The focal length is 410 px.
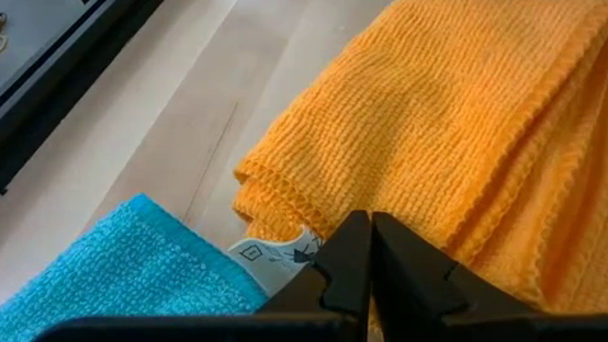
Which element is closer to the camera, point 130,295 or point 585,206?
point 585,206

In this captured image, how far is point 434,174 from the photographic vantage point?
10.1 centimetres

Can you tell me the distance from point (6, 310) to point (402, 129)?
0.122 m

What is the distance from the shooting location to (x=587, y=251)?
9.1cm

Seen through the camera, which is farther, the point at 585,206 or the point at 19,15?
the point at 19,15

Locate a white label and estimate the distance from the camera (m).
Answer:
(269, 252), 0.113 m

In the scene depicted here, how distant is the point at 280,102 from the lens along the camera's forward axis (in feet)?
0.535

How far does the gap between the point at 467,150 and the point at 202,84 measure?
12.5cm

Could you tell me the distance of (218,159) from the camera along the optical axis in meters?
0.154

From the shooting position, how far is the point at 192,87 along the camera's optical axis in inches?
7.29

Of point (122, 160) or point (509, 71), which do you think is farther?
point (122, 160)

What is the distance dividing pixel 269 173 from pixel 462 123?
0.172 ft

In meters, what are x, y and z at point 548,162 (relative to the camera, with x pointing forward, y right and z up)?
(0.095, 0.059, 0.002)

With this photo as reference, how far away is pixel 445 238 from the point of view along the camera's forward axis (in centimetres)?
9.0

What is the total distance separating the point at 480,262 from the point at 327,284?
42 mm

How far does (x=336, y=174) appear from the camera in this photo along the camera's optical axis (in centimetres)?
10.7

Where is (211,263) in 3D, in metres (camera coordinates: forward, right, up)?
(0.122, -0.026, -0.027)

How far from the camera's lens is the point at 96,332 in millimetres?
36
